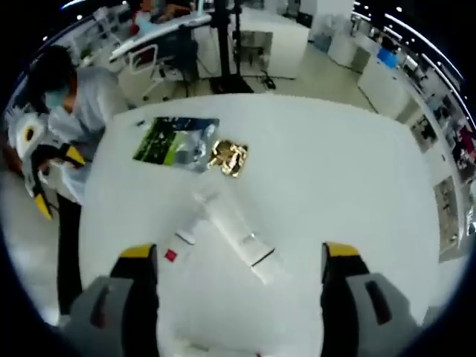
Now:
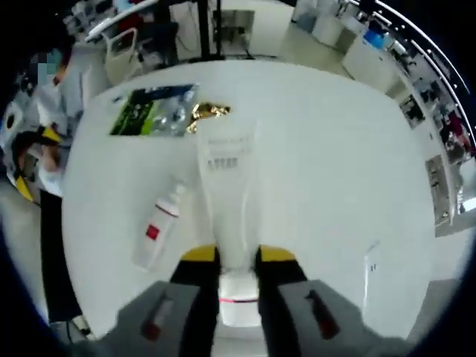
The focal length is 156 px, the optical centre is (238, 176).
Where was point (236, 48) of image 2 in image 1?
[256, 69]
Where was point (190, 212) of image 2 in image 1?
[207, 242]
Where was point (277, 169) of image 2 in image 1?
[286, 209]
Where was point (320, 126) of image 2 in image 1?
[332, 165]
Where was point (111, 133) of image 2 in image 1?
[134, 157]
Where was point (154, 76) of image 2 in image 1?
[176, 104]
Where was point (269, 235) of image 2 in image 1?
[274, 267]
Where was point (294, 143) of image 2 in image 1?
[305, 184]
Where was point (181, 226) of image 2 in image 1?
[197, 253]
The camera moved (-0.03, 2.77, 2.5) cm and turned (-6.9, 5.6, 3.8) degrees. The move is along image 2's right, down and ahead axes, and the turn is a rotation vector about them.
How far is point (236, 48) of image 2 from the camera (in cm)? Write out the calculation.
Same point in image 1: (256, 69)
Lens distortion: too large to triangulate
Depth by eye ≈ 135.6 cm
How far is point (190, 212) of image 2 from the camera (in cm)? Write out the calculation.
Same point in image 1: (207, 242)
Lens distortion: too large to triangulate
Depth by eye ≈ 18.7 cm
